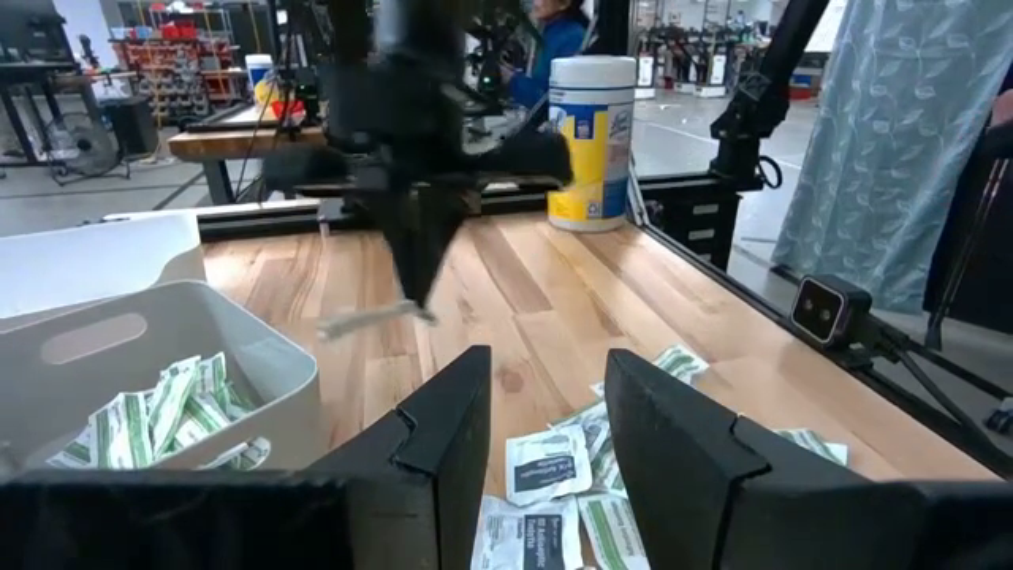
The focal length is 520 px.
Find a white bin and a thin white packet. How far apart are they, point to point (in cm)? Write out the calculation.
White bin: pixel (89, 355), depth ≈ 34.0 cm
Thin white packet: pixel (546, 453), depth ≈ 31.3 cm
Difference in the image plane ≈ 30.9 cm
Depth difference = 34.0 − 31.3 = 2.7 cm
Total distance = √(difference in the image plane² + depth difference²) = √(30.9² + 2.7²) = 31.0 cm
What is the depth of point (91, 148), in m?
4.237
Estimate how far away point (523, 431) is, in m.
0.337
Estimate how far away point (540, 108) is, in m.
0.695
